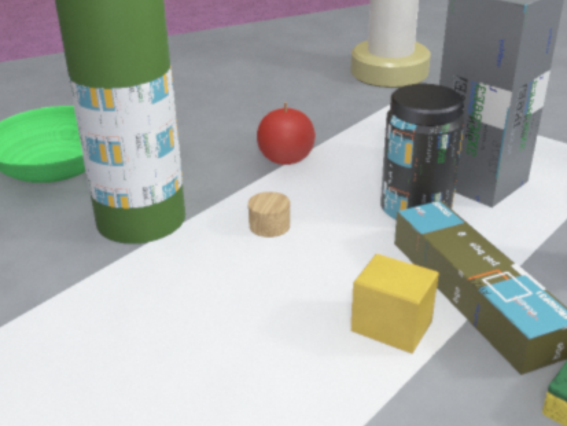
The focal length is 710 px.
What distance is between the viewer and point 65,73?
3.365 feet

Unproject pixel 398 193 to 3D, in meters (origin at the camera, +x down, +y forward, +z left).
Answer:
(-0.018, 0.660, -0.106)

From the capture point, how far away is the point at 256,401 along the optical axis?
0.50 metres

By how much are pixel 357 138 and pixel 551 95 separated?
284mm

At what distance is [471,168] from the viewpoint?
699 millimetres

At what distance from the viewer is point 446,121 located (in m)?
0.62

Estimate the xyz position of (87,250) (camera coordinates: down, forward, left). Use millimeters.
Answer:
(35, 651, 182)

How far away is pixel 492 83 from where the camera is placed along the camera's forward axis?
2.116ft

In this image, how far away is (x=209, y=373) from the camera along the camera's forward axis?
519 mm

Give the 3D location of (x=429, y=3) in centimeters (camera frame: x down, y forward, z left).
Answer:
(-37.6, 127.9, -26.1)

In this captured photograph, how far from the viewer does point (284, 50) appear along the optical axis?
3.578ft

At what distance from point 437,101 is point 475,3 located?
0.09 m

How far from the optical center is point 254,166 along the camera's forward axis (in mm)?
781

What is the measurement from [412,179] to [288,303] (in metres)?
0.16

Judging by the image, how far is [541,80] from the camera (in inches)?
26.42
